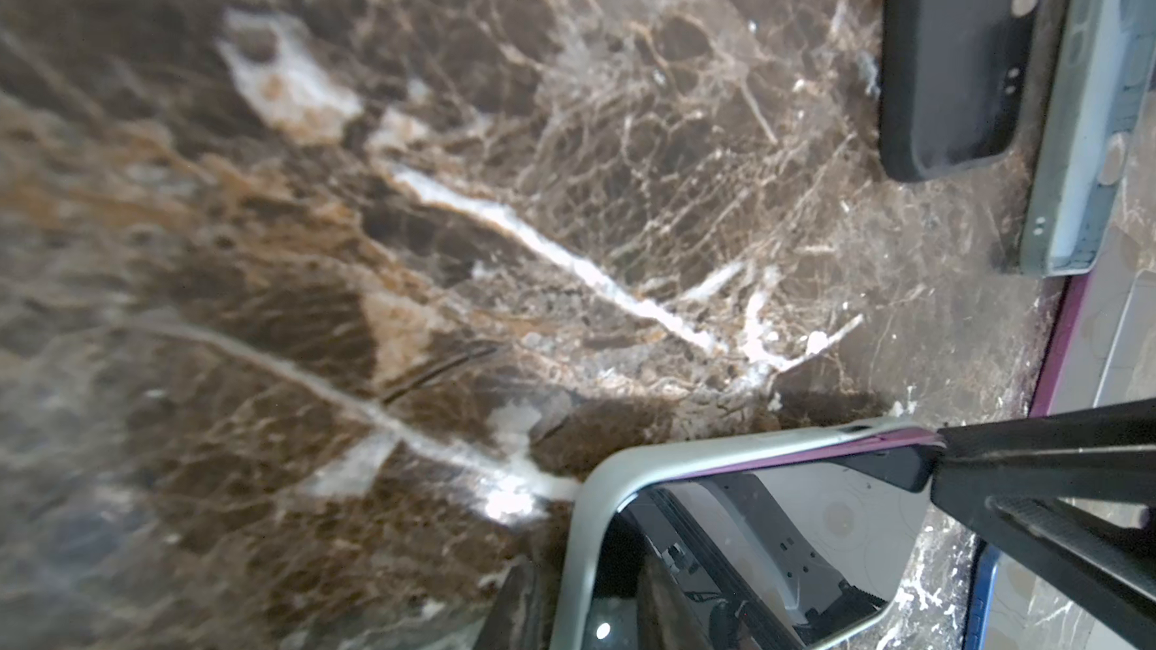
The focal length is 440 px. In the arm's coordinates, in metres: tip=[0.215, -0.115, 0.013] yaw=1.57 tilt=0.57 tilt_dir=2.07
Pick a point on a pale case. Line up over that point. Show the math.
Pale case: pixel (575, 557)
Spot straight below the gripper: (582, 592)
Offset right in the image ~ -0.001 m
Offset up in the image ~ 0.009 m
Image right, in the arm's axes = (cos(yaw), sin(yaw)) = (cos(1.57), sin(1.57)) = (0.001, 1.000)
Image up, in the arm's axes = (-sin(yaw), cos(yaw)) = (-1.000, 0.001)
Move = offset right * image right + offset up * image up = -0.001 * (0.001, 1.000) + 0.009 * (-1.000, 0.001) = (-0.009, -0.001) m
New position = tip + move = (0.215, -0.115) + (-0.009, -0.001) = (0.206, -0.116) m
Distance to move = sqrt((-0.009)**2 + (-0.001)**2) = 0.009 m
Already lined up (within 0.02 m)? 0.009 < 0.02, so yes
